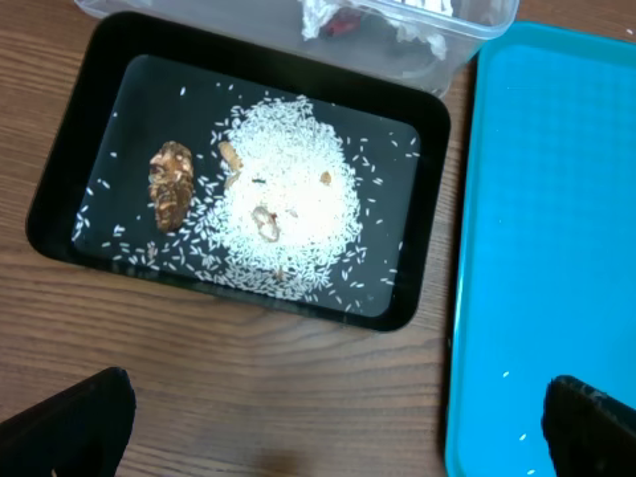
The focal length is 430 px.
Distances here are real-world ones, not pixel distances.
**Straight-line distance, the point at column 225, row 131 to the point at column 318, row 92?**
8.1 cm

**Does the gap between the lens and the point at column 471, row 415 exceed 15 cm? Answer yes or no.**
yes

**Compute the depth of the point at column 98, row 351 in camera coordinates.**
31.8 cm

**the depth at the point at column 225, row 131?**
34.7 cm

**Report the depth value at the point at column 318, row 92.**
35.1 cm

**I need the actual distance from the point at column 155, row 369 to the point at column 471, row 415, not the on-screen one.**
24.2 cm

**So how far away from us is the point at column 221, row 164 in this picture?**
34.2 cm

